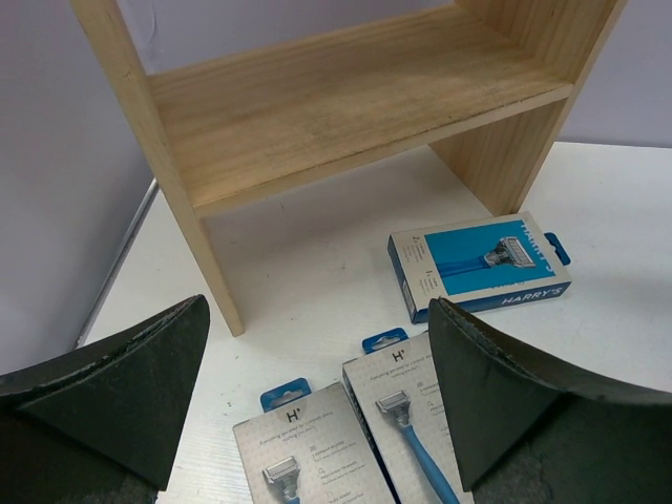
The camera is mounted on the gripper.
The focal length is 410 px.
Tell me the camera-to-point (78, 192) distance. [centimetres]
About 50.6 centimeters.
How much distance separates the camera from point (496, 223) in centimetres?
About 52.8 centimeters.
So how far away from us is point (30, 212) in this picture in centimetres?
About 43.4 centimeters.
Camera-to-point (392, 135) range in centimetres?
About 34.9 centimeters.
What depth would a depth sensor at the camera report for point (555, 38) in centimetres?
About 39.2 centimeters.
